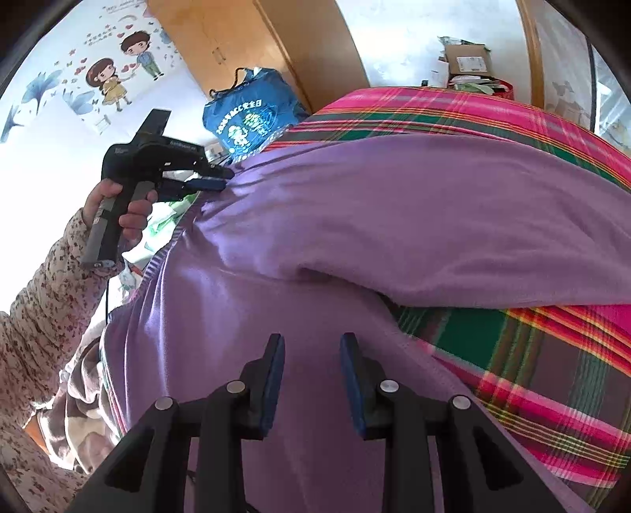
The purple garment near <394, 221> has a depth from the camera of 16.2 centimeters.
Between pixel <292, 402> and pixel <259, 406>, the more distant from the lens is pixel <292, 402>.
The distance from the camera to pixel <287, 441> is 10.9 centimeters.
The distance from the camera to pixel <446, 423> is 6.1 centimeters.
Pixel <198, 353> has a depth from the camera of 16.3 centimeters.
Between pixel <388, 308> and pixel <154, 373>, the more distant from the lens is pixel <154, 373>.
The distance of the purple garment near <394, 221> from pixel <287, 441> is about 15.7 centimeters.
